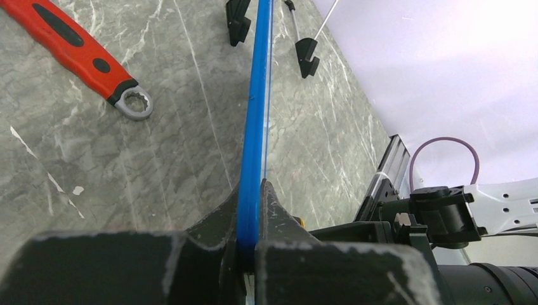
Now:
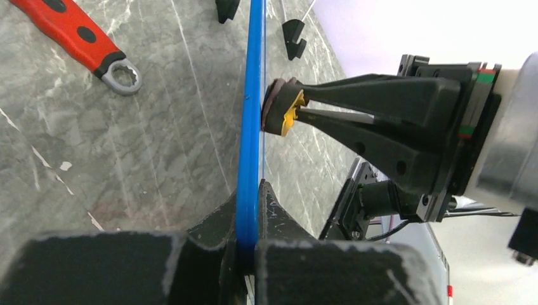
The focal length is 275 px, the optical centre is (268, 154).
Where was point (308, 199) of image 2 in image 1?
[323, 218]
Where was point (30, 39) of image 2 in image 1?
[51, 72]
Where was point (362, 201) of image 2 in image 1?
[382, 220]
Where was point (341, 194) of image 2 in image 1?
[359, 213]
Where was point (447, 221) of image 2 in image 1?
[485, 240]
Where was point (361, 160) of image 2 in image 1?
[381, 177]
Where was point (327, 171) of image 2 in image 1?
[344, 189]
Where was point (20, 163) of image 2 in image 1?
[36, 189]
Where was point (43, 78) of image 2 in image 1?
[61, 108]
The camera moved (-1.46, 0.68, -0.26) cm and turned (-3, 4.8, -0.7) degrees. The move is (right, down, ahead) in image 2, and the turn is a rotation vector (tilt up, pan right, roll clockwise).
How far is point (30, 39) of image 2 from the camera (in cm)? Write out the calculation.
Same point in image 1: (51, 72)
Lens distortion: small
With the camera's turn undone = (51, 72) rotated by (3, -4.8, 0.7) degrees = (7, 46)
Disparity in x = 7 − 30 = -23 px
Pixels from centre = 7 − 268 = -261 px
Depth = (focal length × move right − pixels from centre × move ahead) / disparity = (275 × (-1.46) − (-261) × (-0.26)) / (-23) = (-401.5 − 67.86) / (-23) = -469.36 / (-23) = 20.4 cm
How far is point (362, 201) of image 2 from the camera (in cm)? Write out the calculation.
Same point in image 1: (382, 220)
Lens distortion: small
With the camera's turn undone = (382, 220) rotated by (3, -4.8, 0.7) degrees = (354, 204)
Disparity in x = 354 − 362 = -8 px, too small to triangulate
Depth by eye ≈ 50.1 cm
